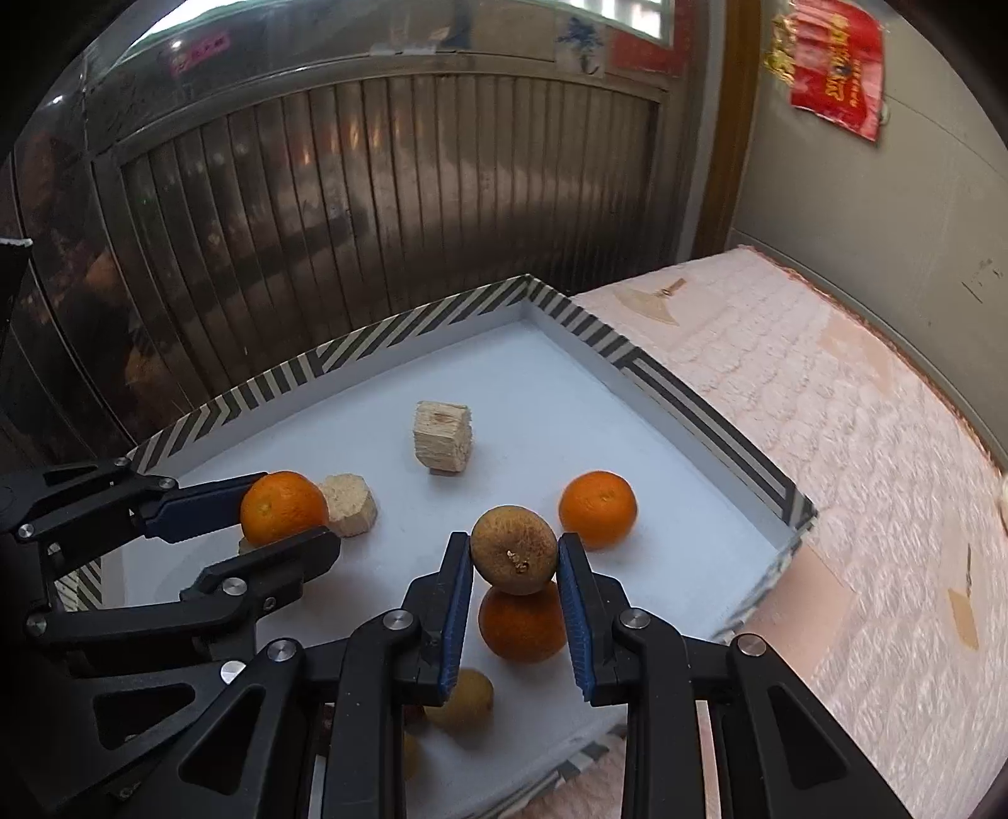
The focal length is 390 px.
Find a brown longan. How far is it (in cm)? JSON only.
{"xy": [513, 549], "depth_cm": 10.7}
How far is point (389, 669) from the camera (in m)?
0.063
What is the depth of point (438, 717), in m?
0.106
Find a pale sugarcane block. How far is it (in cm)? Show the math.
Position in the image: (442, 435)
Edges: (438, 473), (446, 402)
Size in the image = sqrt((446 - 438)**2 + (473 - 402)**2) = 71 px
True size ~ 3.2 cm
Depth = focal length * true size / size in the image = 390 * 3.2 / 71 = 17.6 cm
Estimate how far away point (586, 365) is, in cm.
22.8
